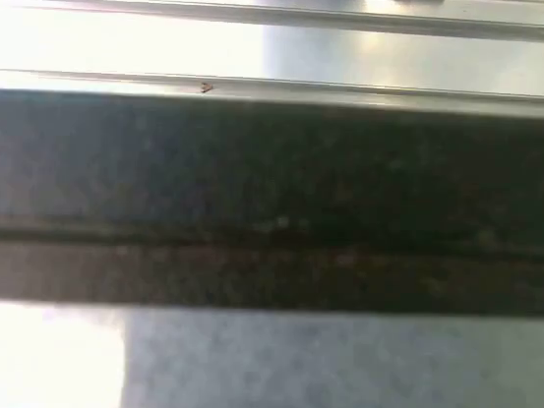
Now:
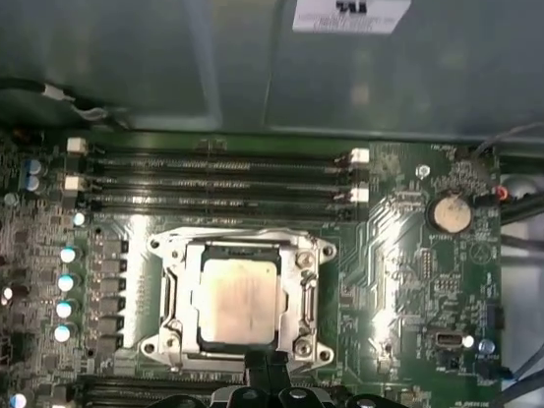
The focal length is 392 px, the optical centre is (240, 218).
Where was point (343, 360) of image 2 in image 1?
out of view
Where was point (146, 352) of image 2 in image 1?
out of view
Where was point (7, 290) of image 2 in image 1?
out of view
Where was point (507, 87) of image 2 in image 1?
out of view
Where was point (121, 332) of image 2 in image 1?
out of view
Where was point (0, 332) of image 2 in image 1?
out of view
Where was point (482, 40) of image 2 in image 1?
out of view
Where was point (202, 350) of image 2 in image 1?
out of view
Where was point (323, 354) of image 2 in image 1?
out of view
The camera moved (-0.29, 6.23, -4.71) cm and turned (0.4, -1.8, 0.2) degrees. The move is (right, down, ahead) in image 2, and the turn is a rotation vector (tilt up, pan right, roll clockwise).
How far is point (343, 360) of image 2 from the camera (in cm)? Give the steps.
Match in image 1: out of view, so can't triangulate
Depth by eye: about 20.8 cm
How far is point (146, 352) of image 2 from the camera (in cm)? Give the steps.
Match in image 1: out of view, so can't triangulate
Depth by eye: about 20.7 cm
